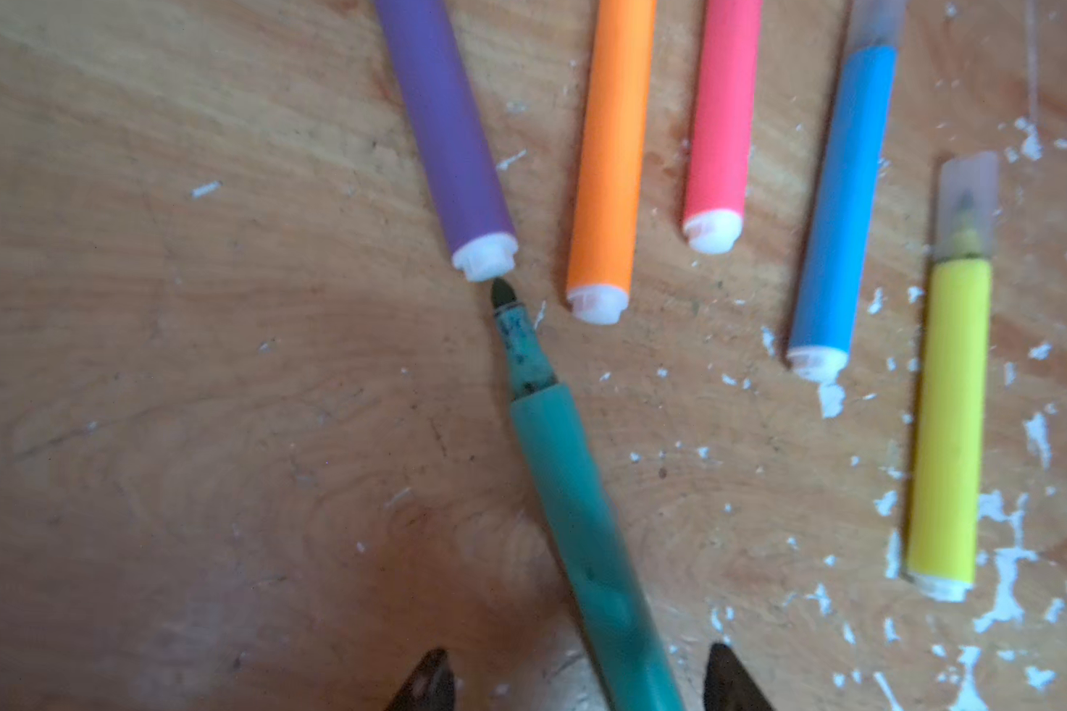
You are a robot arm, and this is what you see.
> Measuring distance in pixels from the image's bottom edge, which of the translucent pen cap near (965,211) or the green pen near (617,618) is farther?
the translucent pen cap
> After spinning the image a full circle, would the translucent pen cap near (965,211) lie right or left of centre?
right
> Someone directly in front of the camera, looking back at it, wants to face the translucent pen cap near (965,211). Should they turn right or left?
left
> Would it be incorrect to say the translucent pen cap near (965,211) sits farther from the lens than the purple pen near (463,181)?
no
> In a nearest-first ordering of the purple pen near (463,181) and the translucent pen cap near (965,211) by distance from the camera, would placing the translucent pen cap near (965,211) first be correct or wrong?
wrong
